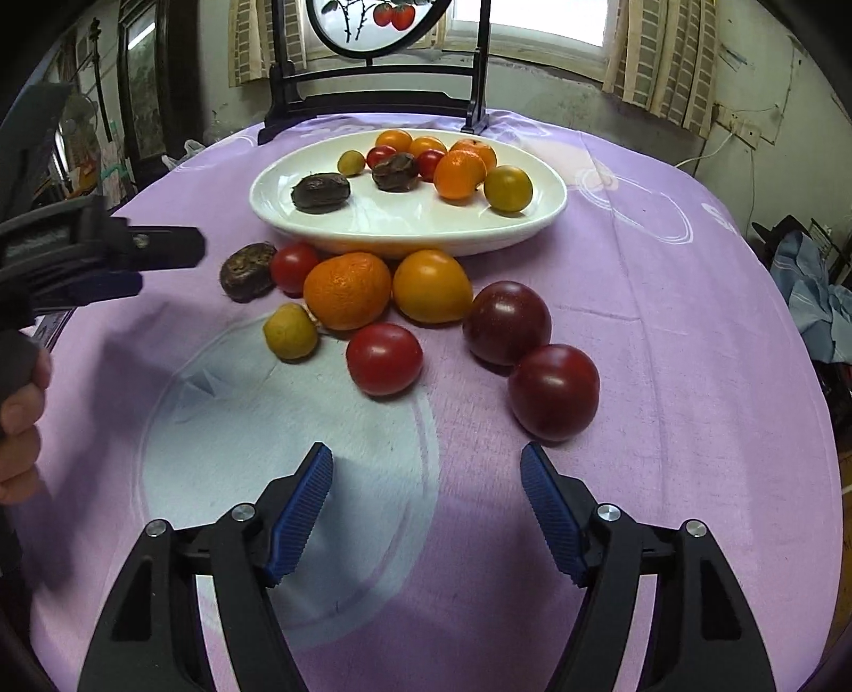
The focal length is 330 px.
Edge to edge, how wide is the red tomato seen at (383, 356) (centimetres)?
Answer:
3.1 cm or so.
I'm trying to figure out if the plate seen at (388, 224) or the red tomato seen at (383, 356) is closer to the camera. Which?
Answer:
The red tomato is in front.
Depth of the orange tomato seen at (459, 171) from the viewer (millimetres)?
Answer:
Somewhere near 213 mm.
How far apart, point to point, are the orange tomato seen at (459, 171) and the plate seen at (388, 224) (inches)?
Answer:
2.6 in
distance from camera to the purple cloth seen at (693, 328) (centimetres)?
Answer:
Roughly 17.6 cm.
